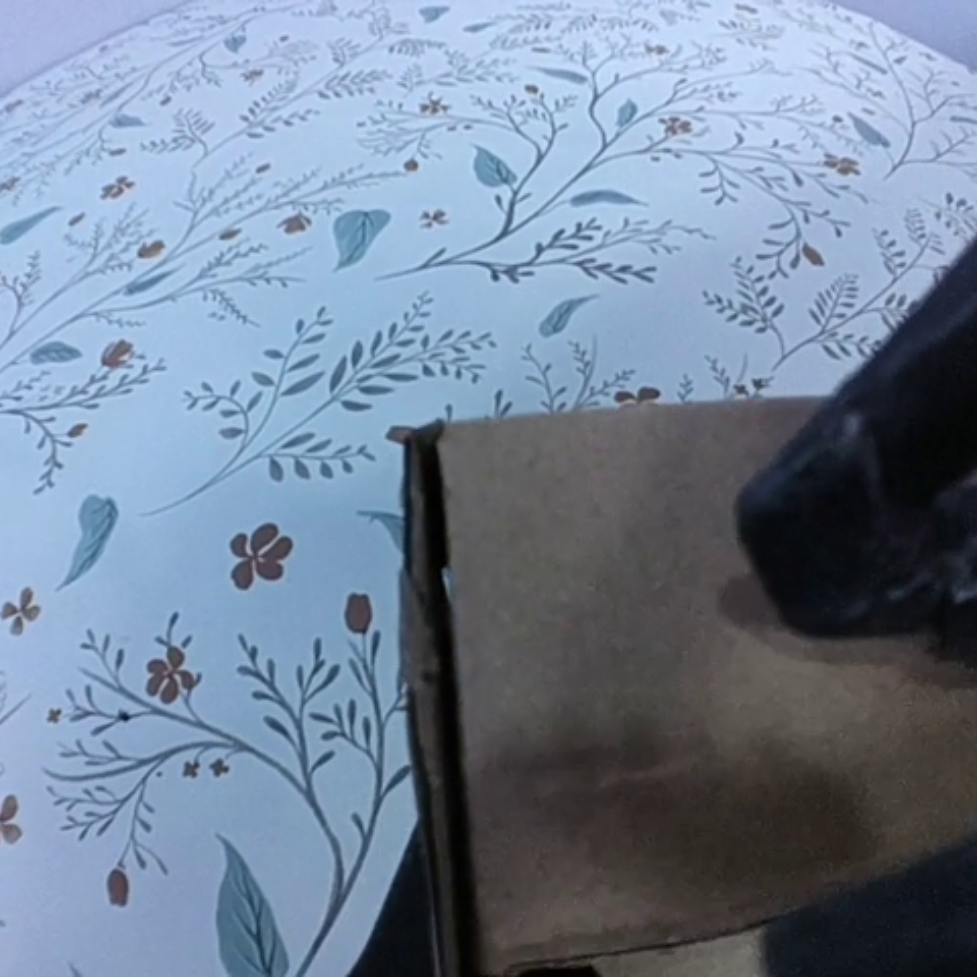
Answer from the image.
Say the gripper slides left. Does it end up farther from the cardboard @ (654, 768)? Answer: yes
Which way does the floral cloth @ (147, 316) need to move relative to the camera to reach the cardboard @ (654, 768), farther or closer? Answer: closer
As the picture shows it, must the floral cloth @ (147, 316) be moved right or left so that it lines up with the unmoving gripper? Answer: right
